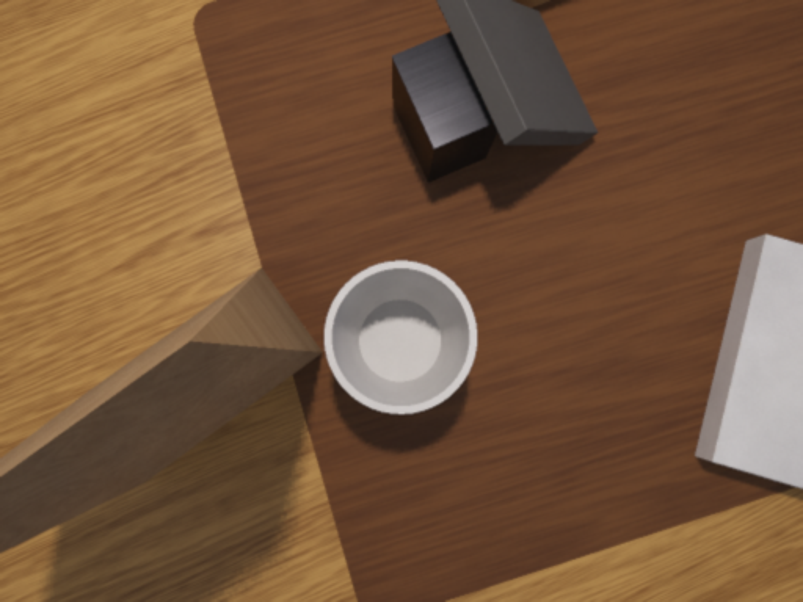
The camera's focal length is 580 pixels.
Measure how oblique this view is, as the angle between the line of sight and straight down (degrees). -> 6
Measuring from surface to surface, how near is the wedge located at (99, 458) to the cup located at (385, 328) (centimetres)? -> 0.8
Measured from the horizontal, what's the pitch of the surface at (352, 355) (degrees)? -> 79
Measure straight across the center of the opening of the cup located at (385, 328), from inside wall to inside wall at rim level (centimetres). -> 5.6
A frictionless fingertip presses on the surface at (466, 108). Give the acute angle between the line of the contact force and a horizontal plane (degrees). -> 90
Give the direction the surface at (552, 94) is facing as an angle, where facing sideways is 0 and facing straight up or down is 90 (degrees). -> 44
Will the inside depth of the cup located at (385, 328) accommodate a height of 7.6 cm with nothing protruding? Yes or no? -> No
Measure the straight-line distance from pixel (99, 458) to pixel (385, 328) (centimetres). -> 15.7
